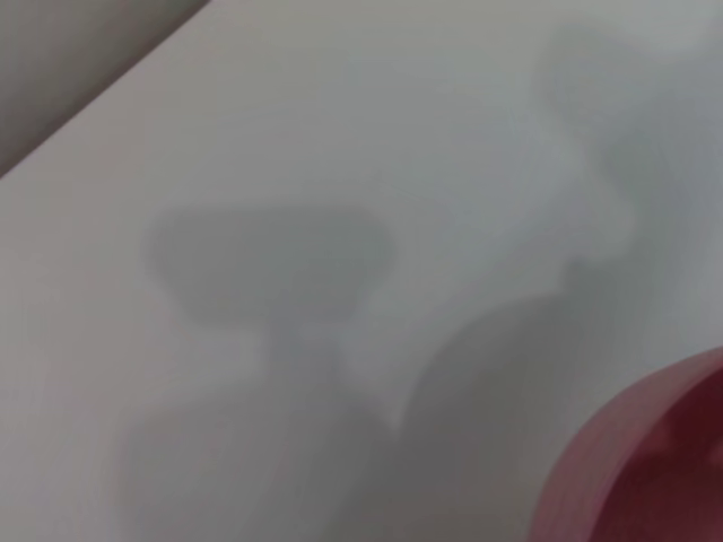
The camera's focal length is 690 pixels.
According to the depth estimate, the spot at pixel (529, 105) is 32cm from the camera.
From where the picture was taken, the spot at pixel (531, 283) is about 30cm away.
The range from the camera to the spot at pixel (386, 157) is 32cm.
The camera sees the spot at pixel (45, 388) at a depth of 29cm.
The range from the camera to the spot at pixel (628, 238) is 30cm.
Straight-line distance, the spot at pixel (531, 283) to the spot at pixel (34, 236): 22cm.
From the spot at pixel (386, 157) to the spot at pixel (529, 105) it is 7cm.
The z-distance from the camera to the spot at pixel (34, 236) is 31cm.
